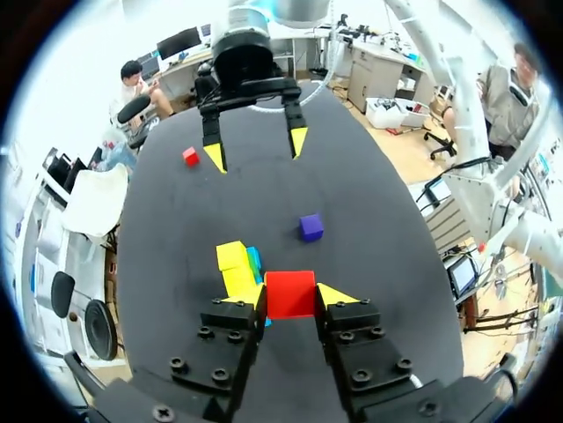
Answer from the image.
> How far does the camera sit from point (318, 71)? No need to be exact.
181 centimeters
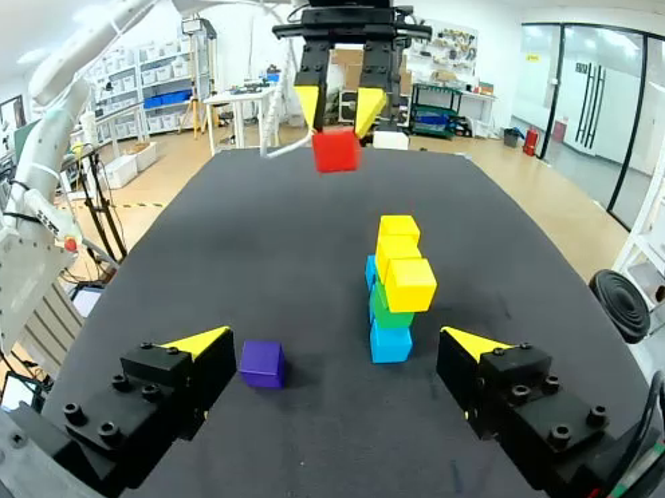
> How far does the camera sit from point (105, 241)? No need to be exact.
122 centimeters
